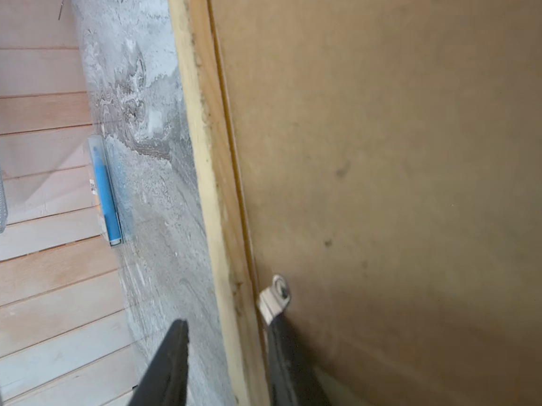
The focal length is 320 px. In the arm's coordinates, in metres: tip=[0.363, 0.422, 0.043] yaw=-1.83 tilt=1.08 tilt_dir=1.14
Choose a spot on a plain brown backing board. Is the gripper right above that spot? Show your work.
Plain brown backing board: pixel (454, 58)
Spot straight below the gripper: (251, 323)
Offset right in the image ≈ 0.041 m
Offset up in the image ≈ 0.075 m
Image right, in the arm's axes = (cos(yaw), sin(yaw)) = (cos(-1.83), sin(-1.83)) = (-0.256, -0.967)
Image up, in the arm's axes = (-sin(yaw), cos(yaw)) = (0.967, -0.256)
Move = offset right · image right + offset up · image up = 0.041 · (-0.256, -0.967) + 0.075 · (0.967, -0.256) = (0.062, -0.059) m
New position = tip + move = (0.363, 0.422) + (0.062, -0.059) = (0.425, 0.363) m
Length of the move = √(0.062² + (-0.059)²) = 0.086 m
Lined up (within 0.02 m)? 0.086 ≥ 0.02, so no
